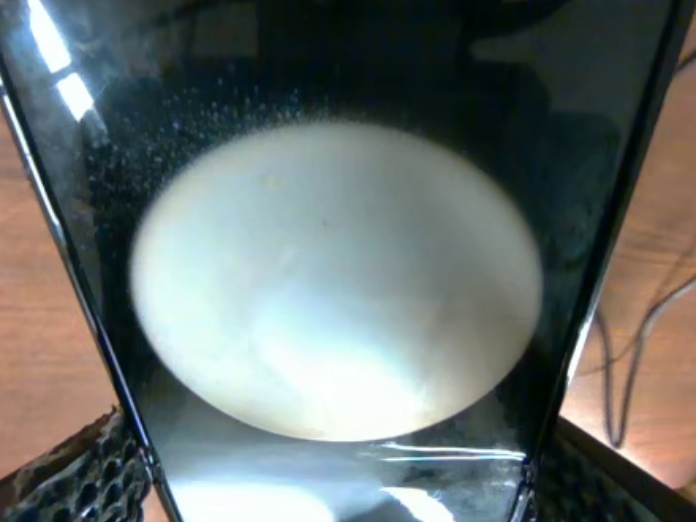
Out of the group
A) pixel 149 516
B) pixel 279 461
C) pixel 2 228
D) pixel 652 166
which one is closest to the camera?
pixel 279 461

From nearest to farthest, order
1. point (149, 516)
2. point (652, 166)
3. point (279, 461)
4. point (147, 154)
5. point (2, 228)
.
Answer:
point (147, 154), point (279, 461), point (2, 228), point (652, 166), point (149, 516)

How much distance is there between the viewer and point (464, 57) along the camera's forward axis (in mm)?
60

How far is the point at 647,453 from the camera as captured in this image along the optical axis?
0.625 meters

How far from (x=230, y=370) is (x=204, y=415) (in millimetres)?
12

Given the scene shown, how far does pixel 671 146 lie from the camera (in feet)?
1.003

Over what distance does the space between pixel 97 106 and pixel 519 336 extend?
67mm

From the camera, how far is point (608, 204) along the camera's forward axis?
69 millimetres

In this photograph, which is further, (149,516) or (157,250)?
(149,516)

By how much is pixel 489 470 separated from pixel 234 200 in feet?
0.224

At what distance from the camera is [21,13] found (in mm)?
58

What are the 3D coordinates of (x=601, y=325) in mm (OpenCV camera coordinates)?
(198, 50, 399)

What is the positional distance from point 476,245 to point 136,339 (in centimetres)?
5.4

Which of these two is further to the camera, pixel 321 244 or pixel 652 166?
pixel 652 166

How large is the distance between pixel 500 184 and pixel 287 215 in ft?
0.095

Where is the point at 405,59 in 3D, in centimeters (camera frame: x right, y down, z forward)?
(0.7, -2.4, 6.0)

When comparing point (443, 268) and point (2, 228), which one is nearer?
point (443, 268)

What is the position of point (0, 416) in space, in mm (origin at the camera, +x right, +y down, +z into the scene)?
(-168, 76, 248)

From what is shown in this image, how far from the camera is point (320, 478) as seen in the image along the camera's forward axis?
3.84 inches

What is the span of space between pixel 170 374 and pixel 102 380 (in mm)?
200

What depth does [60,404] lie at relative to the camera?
256 mm

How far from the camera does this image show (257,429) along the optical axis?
9.1cm

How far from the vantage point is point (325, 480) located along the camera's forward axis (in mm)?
98
